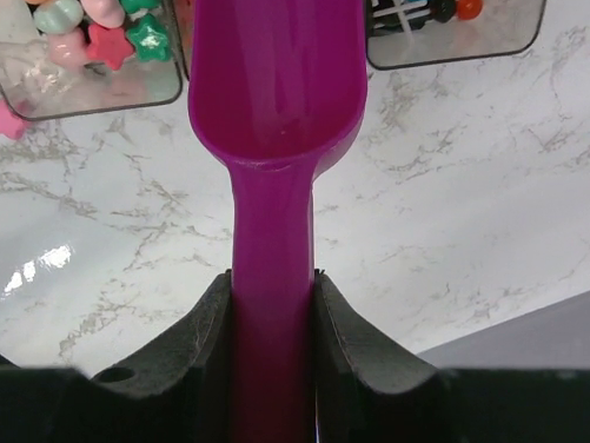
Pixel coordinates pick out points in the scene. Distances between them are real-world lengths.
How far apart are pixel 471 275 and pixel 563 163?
11.2 centimetres

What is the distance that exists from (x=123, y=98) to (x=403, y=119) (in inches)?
6.68

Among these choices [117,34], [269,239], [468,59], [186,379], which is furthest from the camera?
[468,59]

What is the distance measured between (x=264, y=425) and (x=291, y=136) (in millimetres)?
75

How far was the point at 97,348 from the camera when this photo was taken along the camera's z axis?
389 mm

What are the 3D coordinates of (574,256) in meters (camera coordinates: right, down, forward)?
(0.231, 0.029, 0.386)

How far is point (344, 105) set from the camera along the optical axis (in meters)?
0.13

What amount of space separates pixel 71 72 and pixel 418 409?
26.5cm

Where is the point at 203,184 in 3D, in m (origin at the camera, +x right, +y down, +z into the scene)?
(-0.061, -0.024, 0.302)

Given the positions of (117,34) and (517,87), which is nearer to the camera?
(117,34)

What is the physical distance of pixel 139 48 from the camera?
0.754ft

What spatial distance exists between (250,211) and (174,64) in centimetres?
16.2

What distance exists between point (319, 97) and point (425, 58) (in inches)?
6.46

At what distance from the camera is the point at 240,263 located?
0.12 m

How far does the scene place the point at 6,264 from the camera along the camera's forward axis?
0.32 metres

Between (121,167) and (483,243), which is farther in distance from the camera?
(483,243)

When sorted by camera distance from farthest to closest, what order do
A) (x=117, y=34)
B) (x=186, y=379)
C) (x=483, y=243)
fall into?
(x=483, y=243)
(x=117, y=34)
(x=186, y=379)

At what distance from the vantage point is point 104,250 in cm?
32.6

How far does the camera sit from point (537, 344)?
0.46 m

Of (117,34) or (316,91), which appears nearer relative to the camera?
(316,91)

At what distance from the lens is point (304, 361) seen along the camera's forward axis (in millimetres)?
119

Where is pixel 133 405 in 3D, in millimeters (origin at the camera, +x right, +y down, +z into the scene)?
(-15, 17, 43)

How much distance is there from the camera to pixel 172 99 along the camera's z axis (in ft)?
0.87
